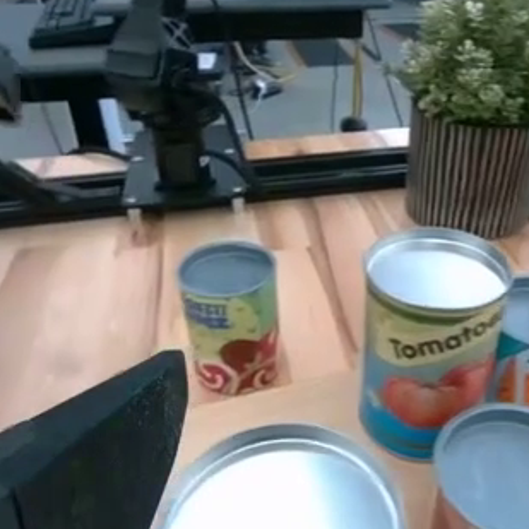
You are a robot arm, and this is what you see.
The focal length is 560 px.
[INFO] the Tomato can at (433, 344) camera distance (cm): 23.7
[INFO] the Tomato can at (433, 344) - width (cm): 6.0
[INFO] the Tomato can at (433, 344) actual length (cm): 10.8
